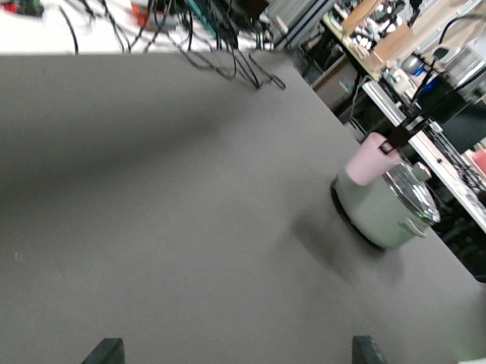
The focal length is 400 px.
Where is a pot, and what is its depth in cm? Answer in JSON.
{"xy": [393, 209], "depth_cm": 86.2}
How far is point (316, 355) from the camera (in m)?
0.58
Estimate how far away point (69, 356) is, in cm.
34.6
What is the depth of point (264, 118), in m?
0.95
